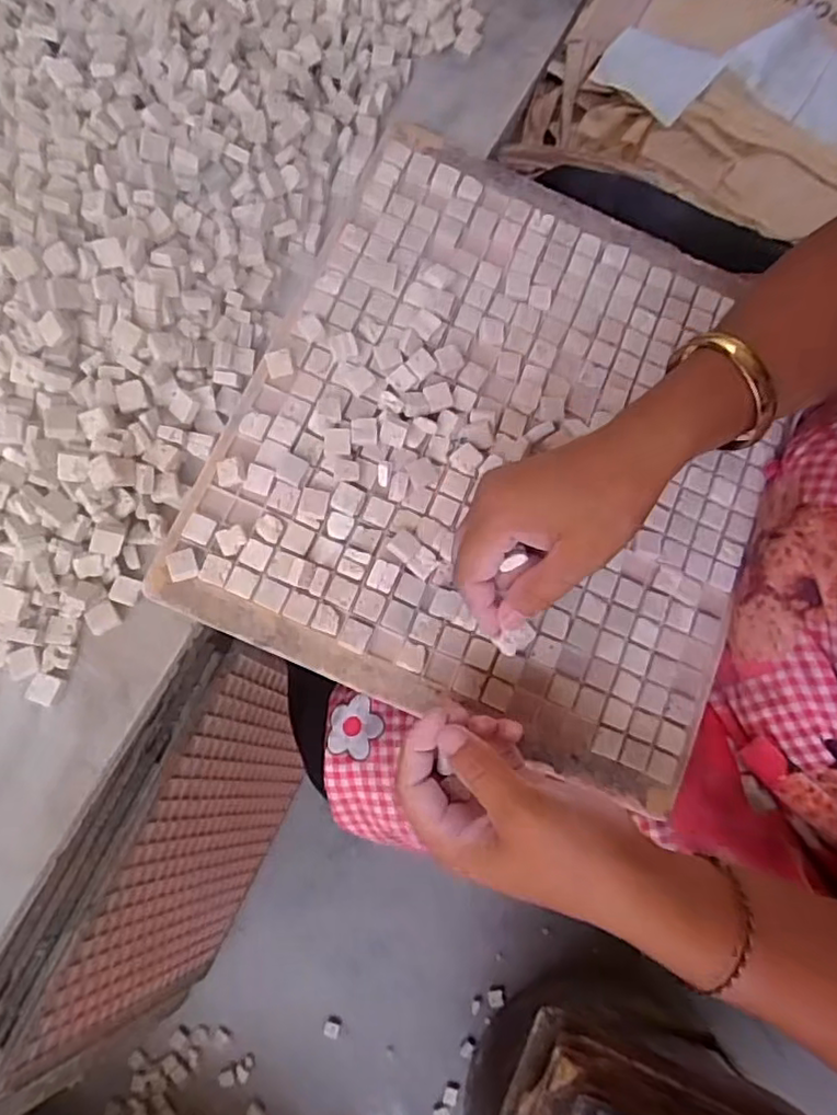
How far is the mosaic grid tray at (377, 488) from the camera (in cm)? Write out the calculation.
Edges: (208, 453), (712, 681)
Real size ≈ 33.8 cm
Apparent size = √((712 − 208)² + (681 − 453)²) = 553 px
Focal length ≈ 680 px
Distance = focal length × real size ÷ apparent size = 680 × 33.8 ÷ 553 = 41.6 cm
